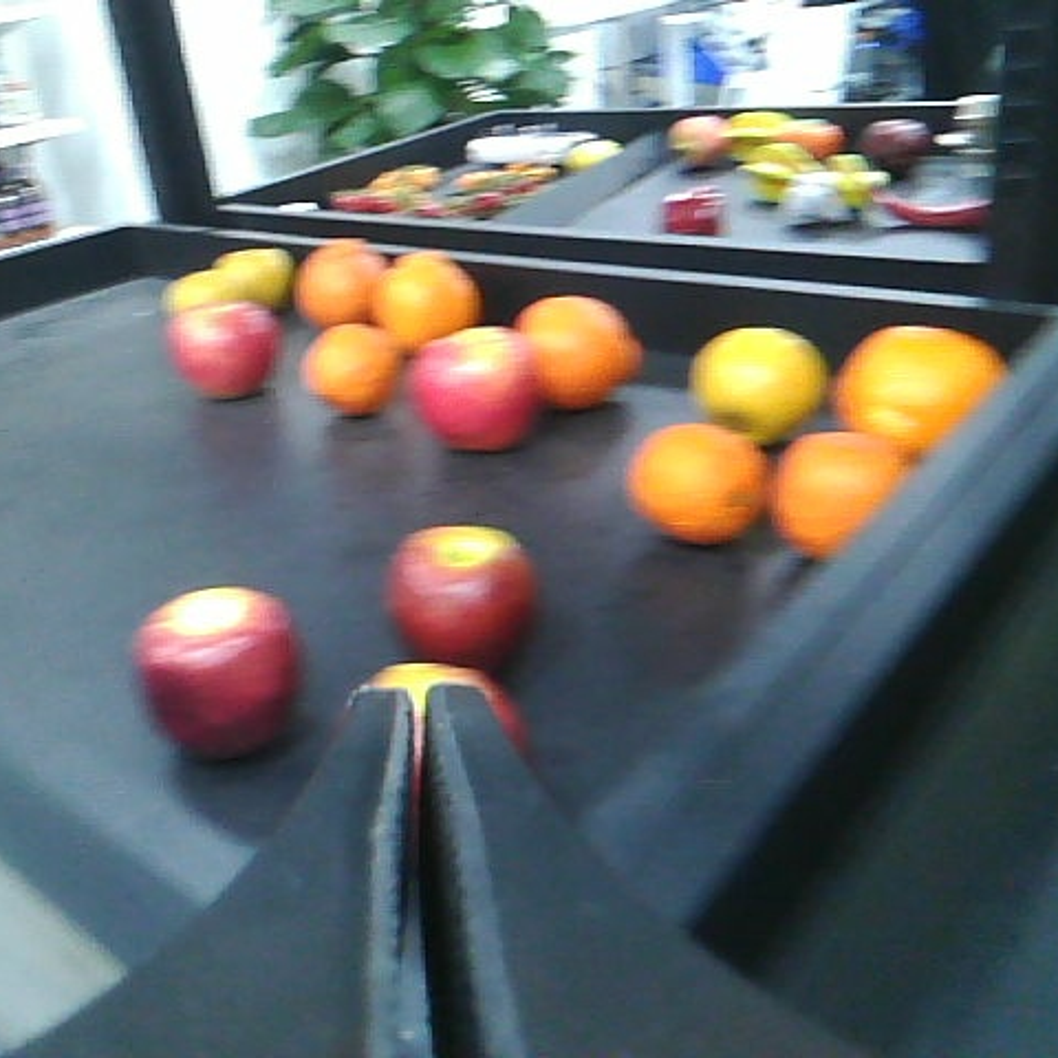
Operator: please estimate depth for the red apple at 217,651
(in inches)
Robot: 20 inches
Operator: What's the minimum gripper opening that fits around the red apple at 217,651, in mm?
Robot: 73 millimetres
